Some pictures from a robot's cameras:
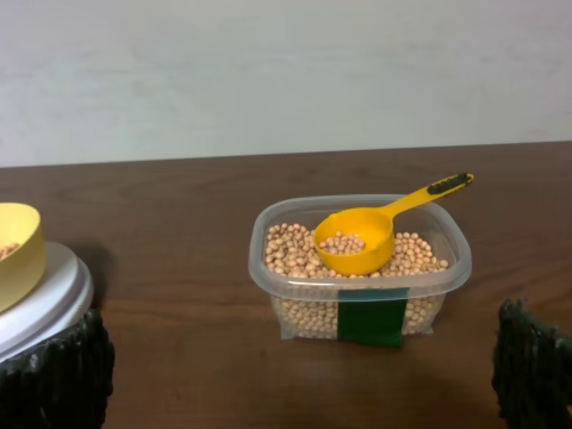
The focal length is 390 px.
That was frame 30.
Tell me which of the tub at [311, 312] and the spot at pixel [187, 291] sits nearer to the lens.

tub at [311, 312]

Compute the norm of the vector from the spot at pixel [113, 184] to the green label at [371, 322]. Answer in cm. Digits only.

44.8

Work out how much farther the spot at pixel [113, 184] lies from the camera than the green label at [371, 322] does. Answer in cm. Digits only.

29.5

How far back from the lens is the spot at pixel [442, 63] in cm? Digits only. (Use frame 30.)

54.5

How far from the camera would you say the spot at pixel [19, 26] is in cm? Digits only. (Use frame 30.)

52.7

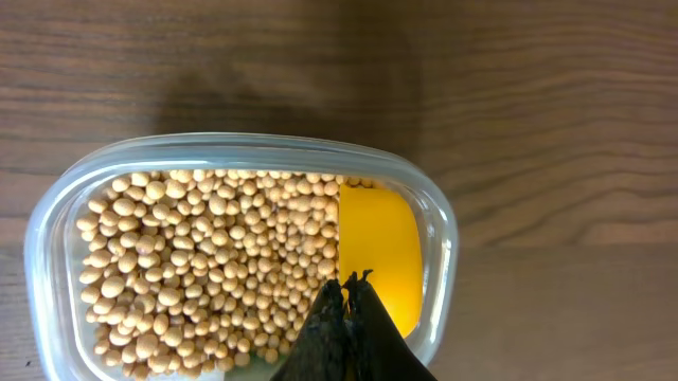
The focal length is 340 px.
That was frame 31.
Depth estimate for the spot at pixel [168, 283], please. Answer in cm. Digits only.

14.0

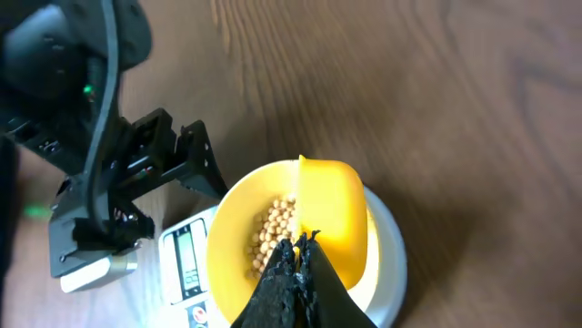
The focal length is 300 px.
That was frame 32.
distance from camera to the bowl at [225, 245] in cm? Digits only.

22.1

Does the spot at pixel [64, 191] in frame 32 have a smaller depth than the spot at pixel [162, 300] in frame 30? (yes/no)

yes

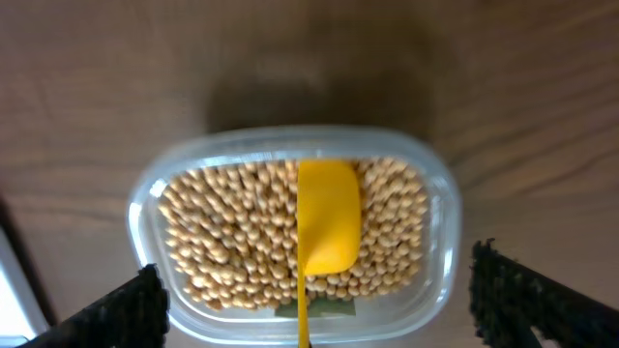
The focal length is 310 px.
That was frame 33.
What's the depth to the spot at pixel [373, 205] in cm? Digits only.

16.6

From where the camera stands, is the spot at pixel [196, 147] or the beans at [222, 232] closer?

spot at pixel [196, 147]

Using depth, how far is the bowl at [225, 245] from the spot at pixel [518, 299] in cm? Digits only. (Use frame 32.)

21.5

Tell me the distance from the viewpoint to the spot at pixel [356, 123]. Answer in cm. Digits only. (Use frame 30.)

59.3

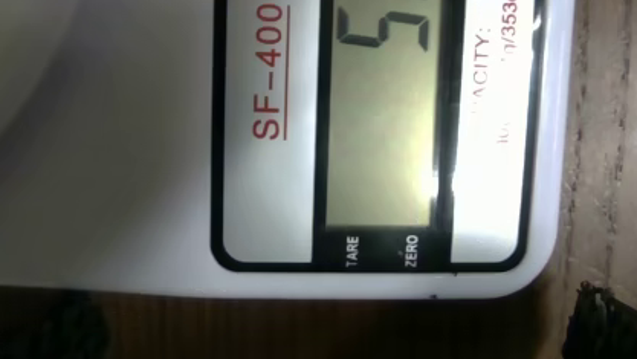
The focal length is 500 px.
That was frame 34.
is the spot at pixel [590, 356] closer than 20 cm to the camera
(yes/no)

yes

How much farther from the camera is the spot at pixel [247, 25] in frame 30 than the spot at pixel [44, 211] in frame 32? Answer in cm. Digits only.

13.0

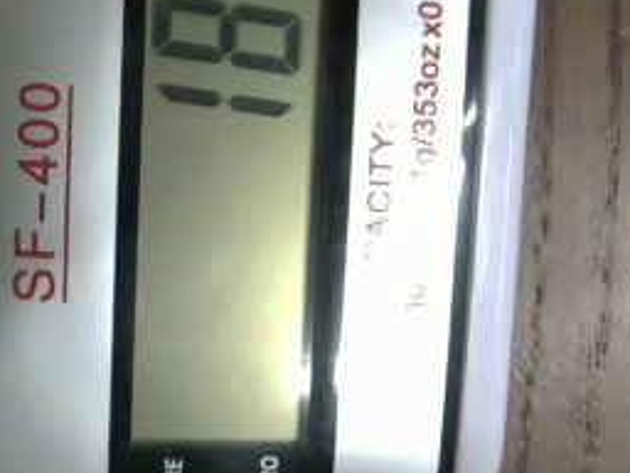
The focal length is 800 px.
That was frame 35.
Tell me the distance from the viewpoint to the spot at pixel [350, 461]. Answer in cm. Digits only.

9.0

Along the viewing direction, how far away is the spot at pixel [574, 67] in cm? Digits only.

11.1

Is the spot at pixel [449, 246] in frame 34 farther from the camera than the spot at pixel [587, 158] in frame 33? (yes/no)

no

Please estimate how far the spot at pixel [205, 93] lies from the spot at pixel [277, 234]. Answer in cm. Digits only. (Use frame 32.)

22.5

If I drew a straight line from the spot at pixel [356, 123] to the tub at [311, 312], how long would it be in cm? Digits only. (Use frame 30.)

39.1

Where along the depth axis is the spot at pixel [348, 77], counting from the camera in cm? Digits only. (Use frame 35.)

9.1

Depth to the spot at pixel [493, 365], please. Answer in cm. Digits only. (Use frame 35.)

9.6

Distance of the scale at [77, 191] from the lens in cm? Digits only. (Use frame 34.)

9.0

